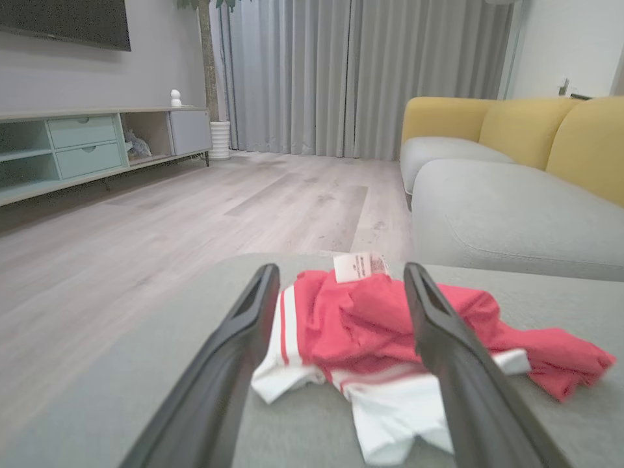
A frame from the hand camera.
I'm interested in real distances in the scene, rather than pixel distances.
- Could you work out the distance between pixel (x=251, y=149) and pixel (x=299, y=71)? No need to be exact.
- 101 centimeters.
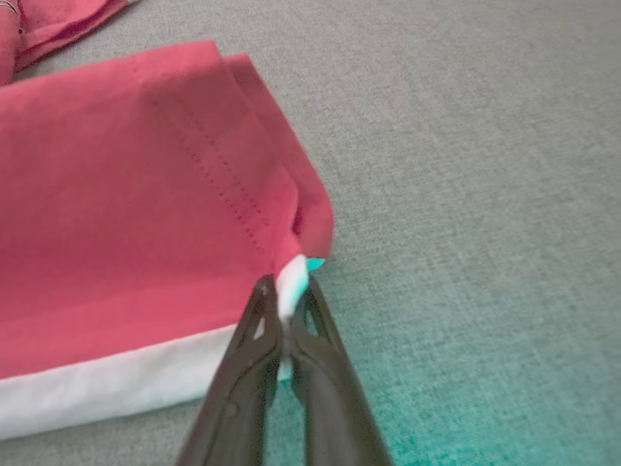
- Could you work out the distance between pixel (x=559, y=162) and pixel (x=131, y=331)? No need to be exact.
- 15 centimeters.
